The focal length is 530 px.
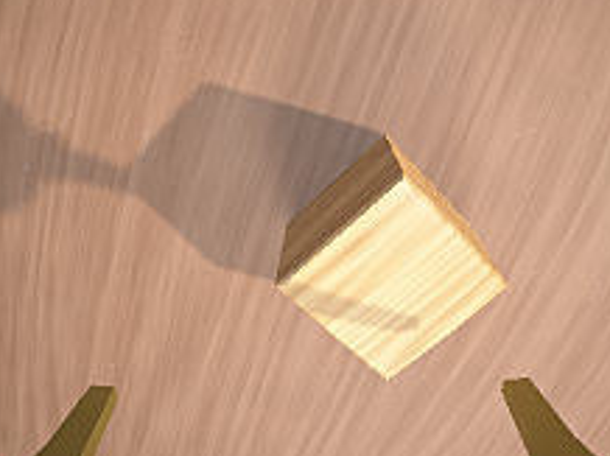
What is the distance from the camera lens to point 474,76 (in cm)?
14.7

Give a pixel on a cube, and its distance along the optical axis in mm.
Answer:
(384, 261), 125 mm

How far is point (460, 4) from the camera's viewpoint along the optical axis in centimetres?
13.9

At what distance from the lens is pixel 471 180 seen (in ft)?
0.523

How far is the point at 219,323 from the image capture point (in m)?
0.183

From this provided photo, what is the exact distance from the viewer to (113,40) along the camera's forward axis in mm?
147

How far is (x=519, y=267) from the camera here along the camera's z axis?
0.170 meters
